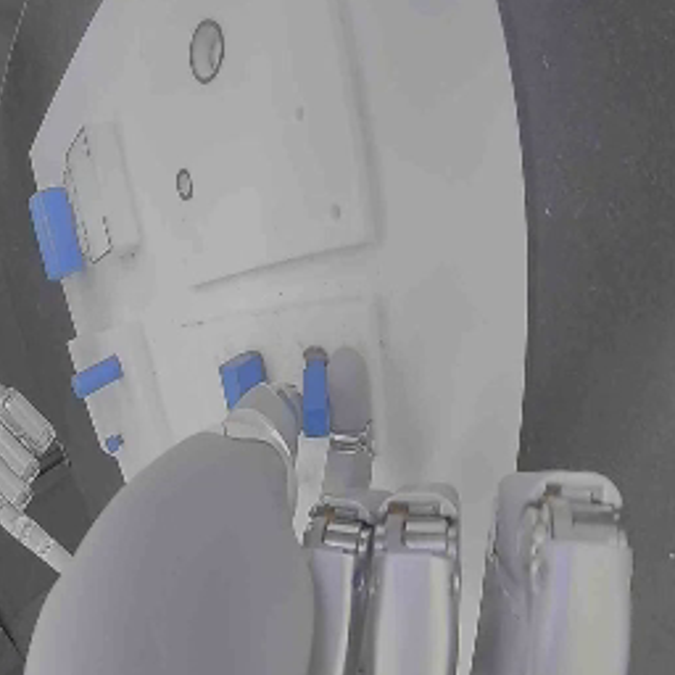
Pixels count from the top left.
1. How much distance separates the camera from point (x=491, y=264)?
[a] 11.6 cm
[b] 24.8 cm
a
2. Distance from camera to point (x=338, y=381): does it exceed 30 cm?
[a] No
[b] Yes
a
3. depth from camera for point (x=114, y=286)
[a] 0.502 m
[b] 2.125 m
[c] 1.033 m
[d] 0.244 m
d
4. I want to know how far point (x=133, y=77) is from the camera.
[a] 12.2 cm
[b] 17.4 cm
b
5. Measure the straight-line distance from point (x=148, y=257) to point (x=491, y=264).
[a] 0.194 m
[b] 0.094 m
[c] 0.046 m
a
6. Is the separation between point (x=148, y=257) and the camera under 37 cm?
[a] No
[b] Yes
b
